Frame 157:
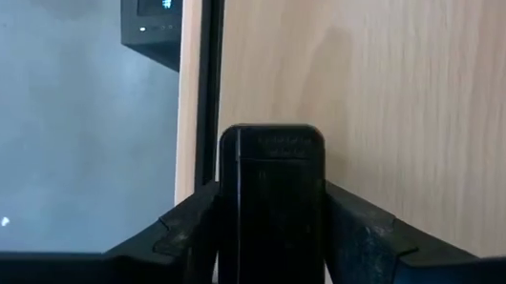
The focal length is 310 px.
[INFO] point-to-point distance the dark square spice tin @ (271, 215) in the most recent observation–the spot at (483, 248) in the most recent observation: 5.0 inches.
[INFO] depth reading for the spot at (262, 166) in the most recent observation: 3.4 inches.
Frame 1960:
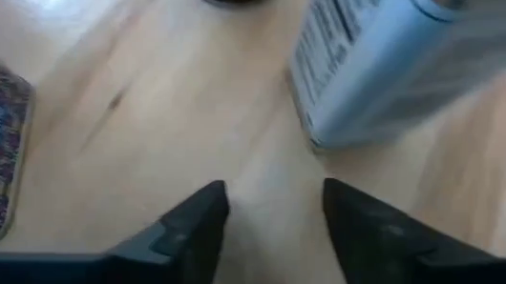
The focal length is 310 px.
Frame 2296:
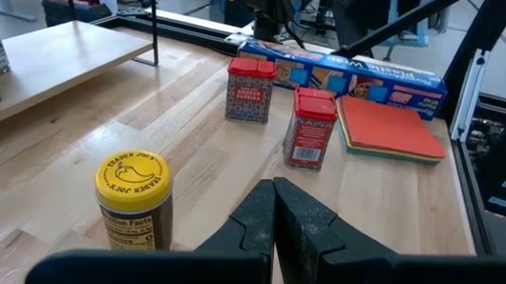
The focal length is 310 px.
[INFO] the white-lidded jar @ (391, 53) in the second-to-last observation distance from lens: 2.4 inches.
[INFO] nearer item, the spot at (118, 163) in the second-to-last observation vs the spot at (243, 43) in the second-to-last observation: The spot at (118, 163) in the second-to-last observation.
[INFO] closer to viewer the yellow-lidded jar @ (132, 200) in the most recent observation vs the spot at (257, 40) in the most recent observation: The yellow-lidded jar @ (132, 200) in the most recent observation.
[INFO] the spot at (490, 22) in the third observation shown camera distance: 19.5 inches.
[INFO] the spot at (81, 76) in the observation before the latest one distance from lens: 4.6 inches.
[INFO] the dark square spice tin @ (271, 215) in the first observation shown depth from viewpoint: 3.4 inches.
